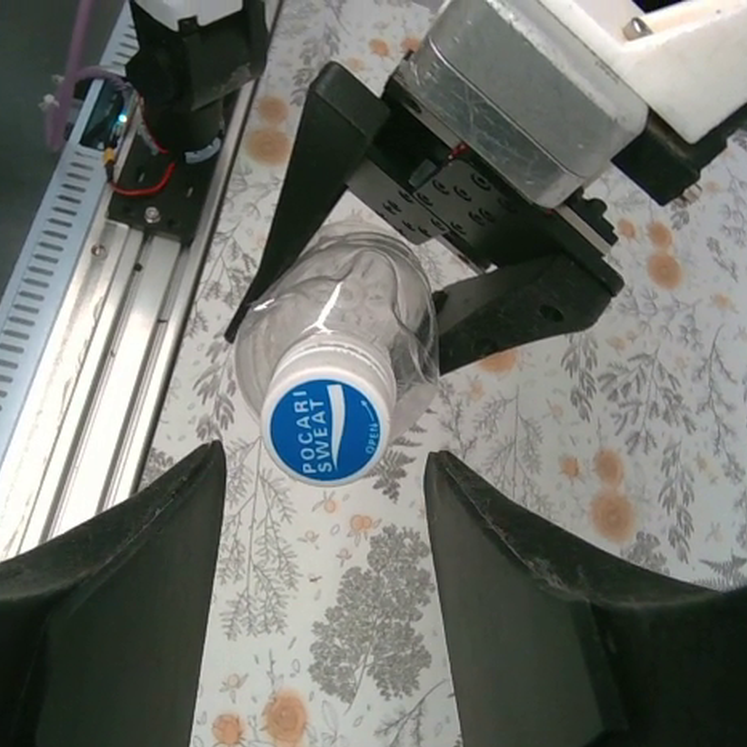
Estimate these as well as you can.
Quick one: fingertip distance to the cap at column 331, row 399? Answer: It's 2.0 cm.
